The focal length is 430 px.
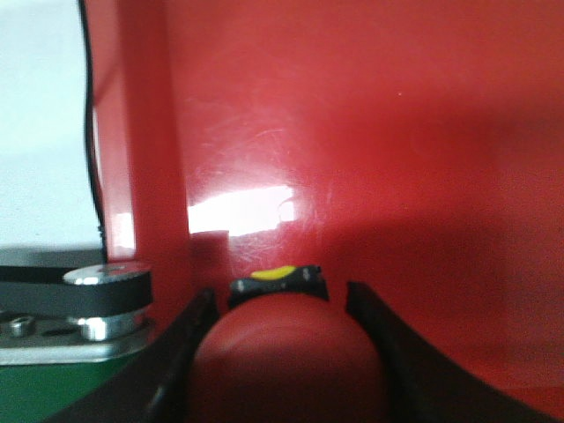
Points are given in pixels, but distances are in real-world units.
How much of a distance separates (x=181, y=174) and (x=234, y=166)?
2.5 centimetres

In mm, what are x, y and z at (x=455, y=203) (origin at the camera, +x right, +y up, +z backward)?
(76, -1, -188)

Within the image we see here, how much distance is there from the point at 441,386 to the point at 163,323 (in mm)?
116

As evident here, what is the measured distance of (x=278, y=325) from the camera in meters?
0.08

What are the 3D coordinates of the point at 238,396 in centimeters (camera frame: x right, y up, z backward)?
(-0.8, -3.6, -8.1)

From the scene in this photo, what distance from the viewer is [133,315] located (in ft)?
0.46

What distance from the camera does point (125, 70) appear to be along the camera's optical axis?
0.18 meters

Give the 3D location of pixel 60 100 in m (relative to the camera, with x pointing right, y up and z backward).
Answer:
(-0.106, 0.049, -0.211)

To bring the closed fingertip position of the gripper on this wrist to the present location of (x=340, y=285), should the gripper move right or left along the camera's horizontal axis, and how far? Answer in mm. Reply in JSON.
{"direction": "right", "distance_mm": 24}

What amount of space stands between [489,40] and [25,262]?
236 millimetres

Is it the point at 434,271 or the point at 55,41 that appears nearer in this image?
the point at 434,271

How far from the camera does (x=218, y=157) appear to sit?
0.655 feet

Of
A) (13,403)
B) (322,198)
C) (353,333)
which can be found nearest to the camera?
(353,333)

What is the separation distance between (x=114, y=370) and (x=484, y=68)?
0.18 meters

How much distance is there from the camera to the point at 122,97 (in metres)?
0.17

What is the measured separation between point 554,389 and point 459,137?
0.11m

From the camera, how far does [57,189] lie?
0.693 feet

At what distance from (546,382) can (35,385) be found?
0.19 m

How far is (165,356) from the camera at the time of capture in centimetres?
8.0

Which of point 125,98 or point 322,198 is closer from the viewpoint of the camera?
point 125,98

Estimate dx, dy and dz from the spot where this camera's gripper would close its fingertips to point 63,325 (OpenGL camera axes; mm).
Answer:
(-73, -9, -26)

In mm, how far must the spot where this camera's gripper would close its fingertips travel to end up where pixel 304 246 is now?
81

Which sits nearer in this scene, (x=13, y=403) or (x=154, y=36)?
(x=13, y=403)

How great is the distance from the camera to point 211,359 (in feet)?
0.27

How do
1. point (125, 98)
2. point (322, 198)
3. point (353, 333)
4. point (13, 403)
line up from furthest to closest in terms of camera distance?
1. point (322, 198)
2. point (125, 98)
3. point (13, 403)
4. point (353, 333)

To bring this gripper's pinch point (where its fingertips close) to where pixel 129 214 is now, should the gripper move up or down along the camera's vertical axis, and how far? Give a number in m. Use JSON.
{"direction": "up", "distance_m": 0.027}

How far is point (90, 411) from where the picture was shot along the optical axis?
64mm
